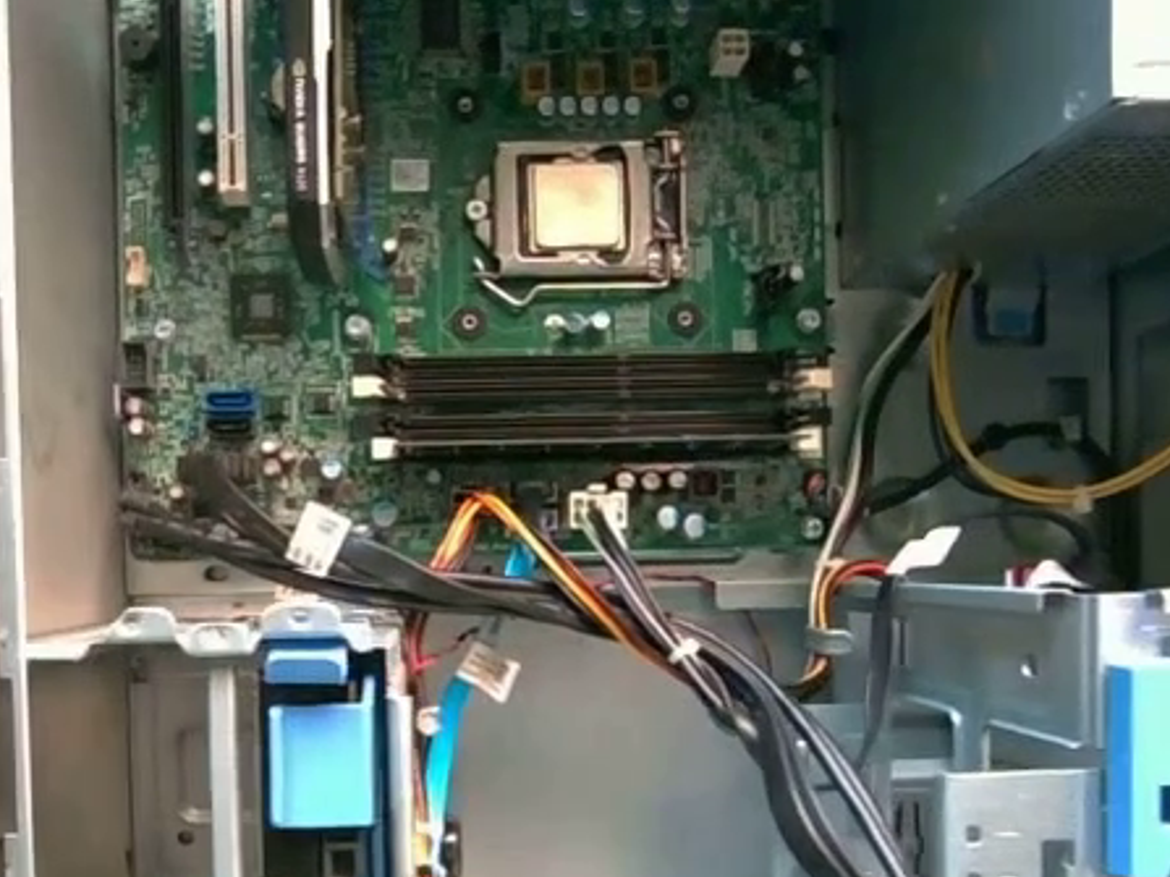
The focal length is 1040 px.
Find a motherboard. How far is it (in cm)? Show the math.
Pixel: (475, 215)
Edge pixels: (124, 256), (823, 256)
Size in pixels = 823 − 124 = 699 px
True size ≈ 24.1 cm
Depth = focal length × true size ÷ size in pixels = 1040 × 24.1 ÷ 699 = 35.9 cm
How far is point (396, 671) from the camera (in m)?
0.246
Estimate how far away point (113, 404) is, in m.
0.351
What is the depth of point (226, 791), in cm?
22.3
